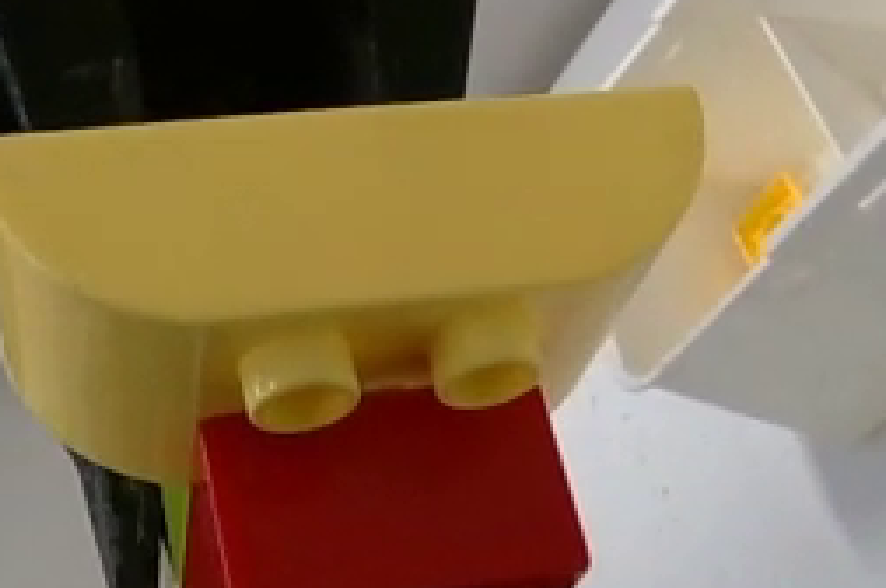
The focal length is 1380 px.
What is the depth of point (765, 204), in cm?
53.6
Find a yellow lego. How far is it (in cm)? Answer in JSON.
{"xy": [267, 271], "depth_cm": 10.7}
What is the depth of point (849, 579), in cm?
45.1
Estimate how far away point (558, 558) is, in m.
0.118
